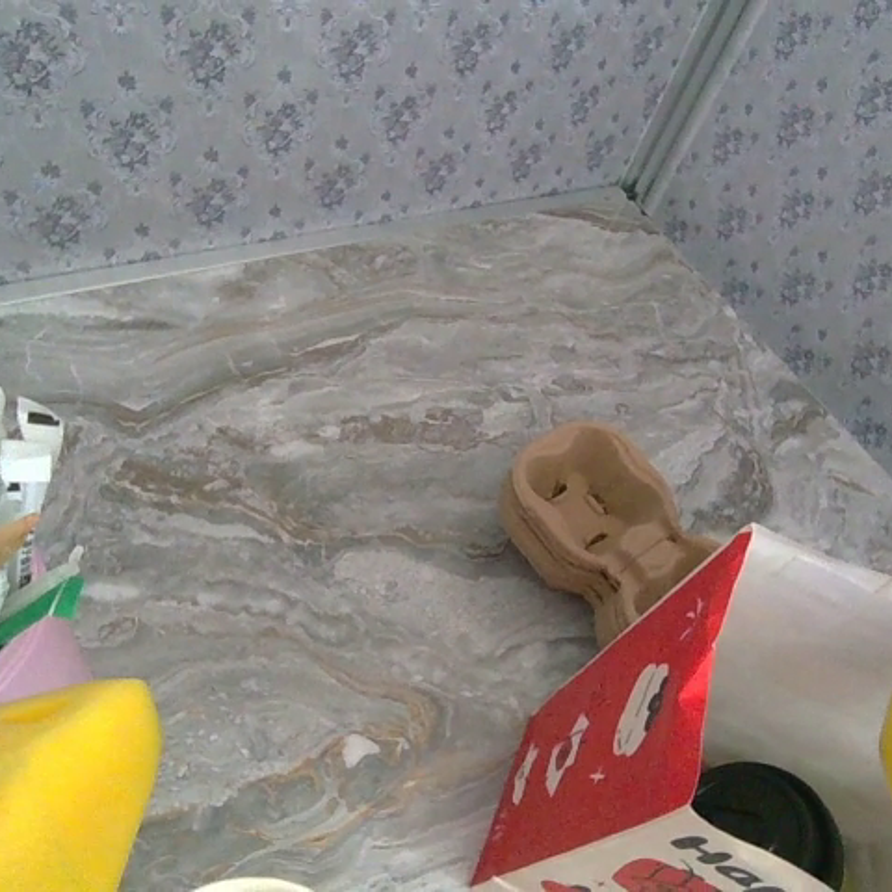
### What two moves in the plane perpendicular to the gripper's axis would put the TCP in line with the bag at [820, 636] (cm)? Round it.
Right 13 cm, then down 13 cm

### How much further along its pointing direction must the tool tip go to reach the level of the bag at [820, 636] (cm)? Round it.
Roughly 18 cm

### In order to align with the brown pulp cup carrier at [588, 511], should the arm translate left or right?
Right

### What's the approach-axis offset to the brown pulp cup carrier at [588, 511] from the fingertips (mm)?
Roughly 397 mm

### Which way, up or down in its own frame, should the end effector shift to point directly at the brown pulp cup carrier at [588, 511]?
Down

